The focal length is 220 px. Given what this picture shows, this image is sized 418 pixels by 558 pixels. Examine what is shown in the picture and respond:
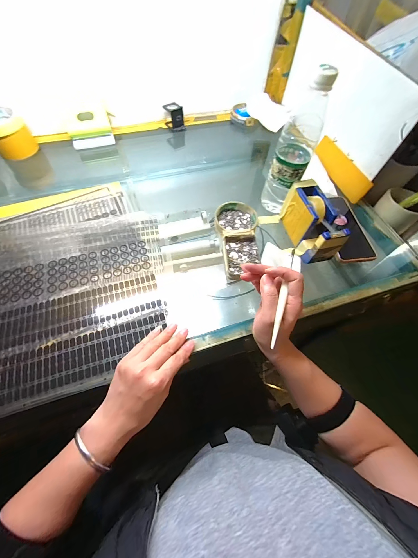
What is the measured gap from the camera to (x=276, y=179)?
0.413 metres

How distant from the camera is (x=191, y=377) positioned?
0.478m

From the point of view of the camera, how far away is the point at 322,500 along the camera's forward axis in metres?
0.191

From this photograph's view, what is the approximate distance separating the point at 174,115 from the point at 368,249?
22.60 inches

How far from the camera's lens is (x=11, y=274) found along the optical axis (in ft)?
1.252

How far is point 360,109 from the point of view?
1.531 ft

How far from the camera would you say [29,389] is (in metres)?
0.297

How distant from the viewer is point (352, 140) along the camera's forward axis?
19.79 inches

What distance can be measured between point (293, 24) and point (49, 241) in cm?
78.7

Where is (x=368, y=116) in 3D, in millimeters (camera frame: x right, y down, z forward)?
(324, -329, 453)

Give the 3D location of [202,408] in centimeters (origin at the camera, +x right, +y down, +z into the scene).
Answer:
(-1.4, 26.5, 46.0)

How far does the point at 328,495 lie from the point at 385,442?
149 mm

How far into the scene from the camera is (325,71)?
28.9 centimetres

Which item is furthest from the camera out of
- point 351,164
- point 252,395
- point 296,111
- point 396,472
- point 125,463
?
point 296,111

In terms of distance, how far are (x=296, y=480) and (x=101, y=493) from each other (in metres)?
0.318

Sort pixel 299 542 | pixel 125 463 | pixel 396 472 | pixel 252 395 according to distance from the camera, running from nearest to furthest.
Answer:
pixel 299 542
pixel 396 472
pixel 125 463
pixel 252 395

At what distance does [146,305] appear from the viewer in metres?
0.360

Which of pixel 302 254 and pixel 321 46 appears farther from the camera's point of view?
pixel 321 46

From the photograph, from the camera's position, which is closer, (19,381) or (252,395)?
(19,381)

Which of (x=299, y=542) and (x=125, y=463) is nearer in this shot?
(x=299, y=542)

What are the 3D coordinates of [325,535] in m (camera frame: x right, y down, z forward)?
(0.088, 0.193, 0.168)

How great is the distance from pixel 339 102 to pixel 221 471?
2.342ft

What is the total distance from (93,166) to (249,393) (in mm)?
765
